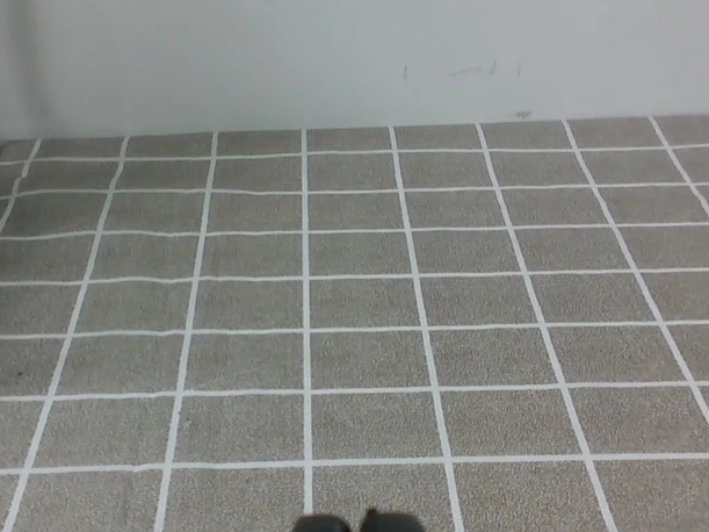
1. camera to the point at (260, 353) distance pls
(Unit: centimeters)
about 42 cm
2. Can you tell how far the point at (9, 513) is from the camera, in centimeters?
about 34 cm
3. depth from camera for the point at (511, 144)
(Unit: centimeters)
about 58 cm
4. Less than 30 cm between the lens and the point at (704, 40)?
nope
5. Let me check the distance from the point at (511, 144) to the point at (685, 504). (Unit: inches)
about 11 in
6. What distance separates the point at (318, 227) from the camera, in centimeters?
about 51 cm
